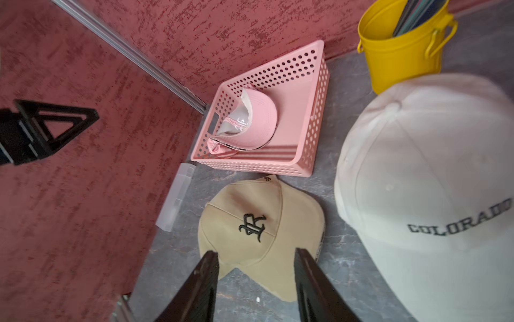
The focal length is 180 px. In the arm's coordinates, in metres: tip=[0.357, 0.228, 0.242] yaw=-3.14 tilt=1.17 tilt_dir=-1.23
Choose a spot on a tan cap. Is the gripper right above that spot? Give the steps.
Tan cap: at (261, 223)
Going straight down, the gripper lands at: (360, 277)
Gap right in the picture: about -0.121 m
Gap up in the picture: about 0.074 m
Picture right, in the arm's axes = (cos(yaw), sin(yaw)) = (cos(-3.14), sin(-3.14)) = (-1.000, -0.002)
Picture up, in the arm's axes = (-sin(yaw), cos(yaw)) = (0.002, -1.000)
Move = gap right * picture right + gap up * picture up = -0.121 * (-1.000, -0.002) + 0.074 * (0.002, -1.000) = (0.121, -0.074) m
Goal = tip + move = (0.357, 0.228) + (0.121, -0.074) = (0.478, 0.154) m
Length of the move = sqrt(0.121^2 + (-0.074)^2) = 0.142 m
Lined up (within 0.02 m)? 0.142 >= 0.02, so no
